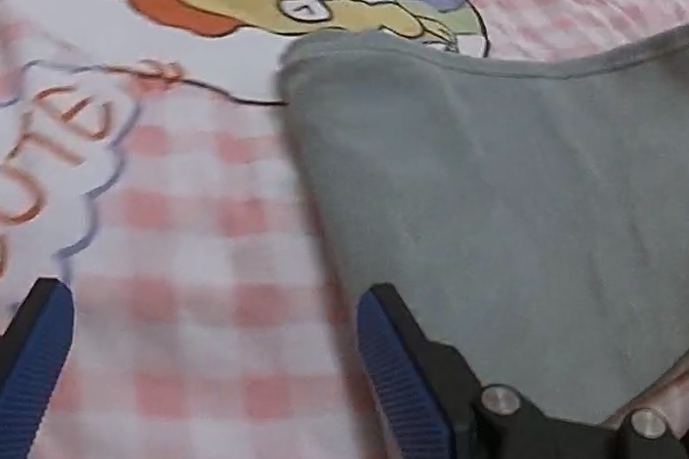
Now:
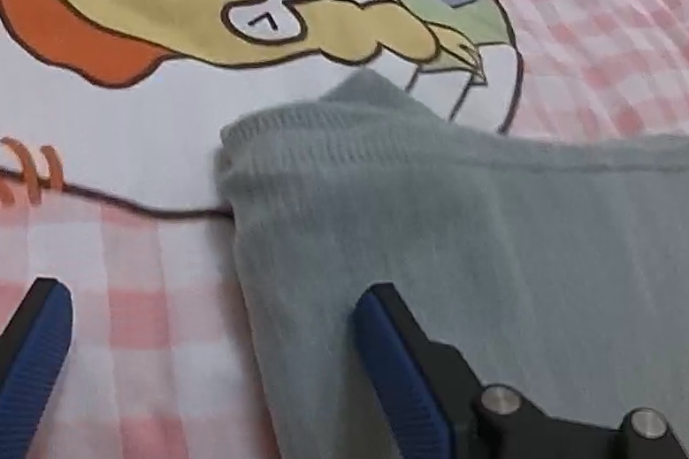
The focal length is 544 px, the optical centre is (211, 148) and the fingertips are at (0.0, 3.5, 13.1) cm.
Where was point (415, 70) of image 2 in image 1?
[406, 41]
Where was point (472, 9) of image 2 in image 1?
[454, 14]
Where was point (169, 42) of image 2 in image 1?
[243, 18]
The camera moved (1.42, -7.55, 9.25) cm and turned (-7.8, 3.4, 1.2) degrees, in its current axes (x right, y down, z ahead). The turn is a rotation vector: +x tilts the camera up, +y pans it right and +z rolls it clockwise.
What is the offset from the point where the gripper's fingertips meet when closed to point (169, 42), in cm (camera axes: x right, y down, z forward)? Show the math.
Match in image 1: (243, 18)
Lens distortion: small
Without the rotation = (243, 18) rotated by (7.8, -3.4, -1.2) degrees = (208, -64)
Disparity in y = -64 − 42 = -106 px
Pixels from centre = -64 − 148 = -212 px
Depth = (focal length × move down − pixels from centre × move ahead) ÷ disparity = (544 × (-7.55) − (-212) × 9.25) ÷ (-106) = (-4107.2 − (-1961)) ÷ (-106) = -2146.2 ÷ (-106) = 20.2 cm
Right of the camera = (x − centre x) × depth ÷ focal length = (169 − 211) × 20.2 ÷ 544 = -1.6 cm
Down from the camera = (y − centre y) × depth ÷ focal length = (42 − 148) × 20.2 ÷ 544 = -3.9 cm
From the fingertips = (right, down, depth) − fingertips = (-1.6, -3.9, 20.2) − (0.0, 3.5, 13.1) = (-1.6, -7.4, 7.1) cm
Is that point where the fingertips would close? no
